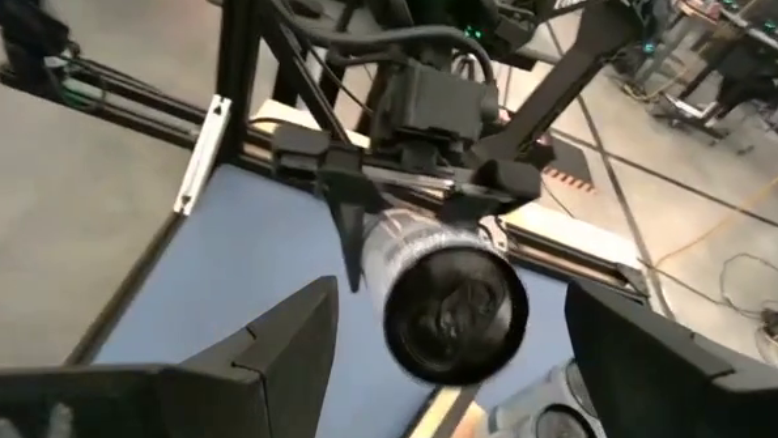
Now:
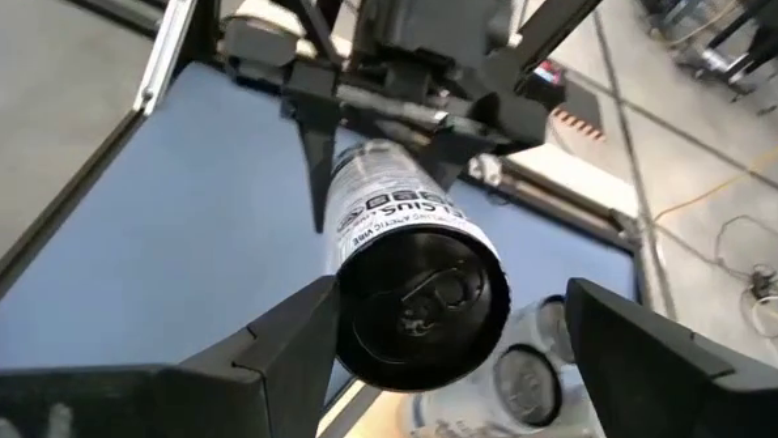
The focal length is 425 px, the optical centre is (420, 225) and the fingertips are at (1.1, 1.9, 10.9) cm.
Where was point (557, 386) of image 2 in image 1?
out of view
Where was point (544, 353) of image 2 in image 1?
[578, 411]
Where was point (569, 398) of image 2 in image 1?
out of view
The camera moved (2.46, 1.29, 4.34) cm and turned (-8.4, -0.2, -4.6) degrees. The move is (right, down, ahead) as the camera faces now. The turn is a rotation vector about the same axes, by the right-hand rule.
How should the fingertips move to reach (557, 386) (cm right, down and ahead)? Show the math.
Same point in image 1: out of view, so can't triangulate
Estimated depth ≈ 27.9 cm
Right of the camera ≈ 9.1 cm
Down from the camera ≈ 10.7 cm
From the fingertips = (right, down, depth) - fingertips = (9.1, 10.7, 27.9) - (1.1, 1.9, 10.9) = (8.0, 8.8, 17.0) cm
Is that point where the fingertips would close? no
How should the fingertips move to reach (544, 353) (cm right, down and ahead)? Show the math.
Same point in image 1: (578, 411)
Lens distortion: small
Without the rotation = (578, 411) rotated by (8.4, 0.2, 4.6) degrees = (559, 352)
Parallax in x = 559 - 544 = 15 px
Pixels from centre = 559 - 420 = 139 px
Depth = (focal length · move right - pixels from centre · move ahead) / parallax = (425 · 2.46 - 139 · 4.34) / 15 = (1045.5 - 603.26) / 15 = 442.24 / 15 = 29.5 cm
Right of the camera = (x - centre x) · depth / focal length = (544 - 420) · 29.5 / 425 = 8.6 cm
Down from the camera = (y - centre y) · depth / focal length = (353 - 225) · 29.5 / 425 = 8.9 cm
From the fingertips = (right, down, depth) - fingertips = (8.6, 8.9, 29.5) - (1.1, 1.9, 10.9) = (7.5, 7.0, 18.6) cm
Is that point where the fingertips would close? no
